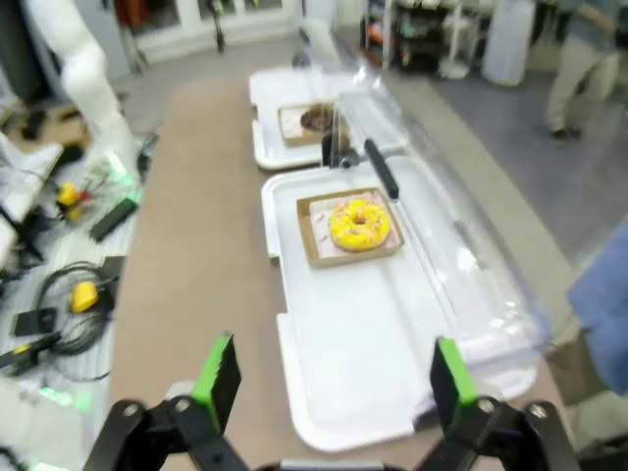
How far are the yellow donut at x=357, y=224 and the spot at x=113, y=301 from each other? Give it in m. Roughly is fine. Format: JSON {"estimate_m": 0.52}
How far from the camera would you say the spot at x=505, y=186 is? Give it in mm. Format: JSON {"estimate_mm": 1877}
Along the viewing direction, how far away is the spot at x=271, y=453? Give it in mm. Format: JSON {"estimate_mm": 357}
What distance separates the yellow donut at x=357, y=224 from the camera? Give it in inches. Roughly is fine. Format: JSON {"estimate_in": 21}
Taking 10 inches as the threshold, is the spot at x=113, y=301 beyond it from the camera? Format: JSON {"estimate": true}
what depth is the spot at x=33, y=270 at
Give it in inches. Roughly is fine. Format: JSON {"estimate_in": 29}
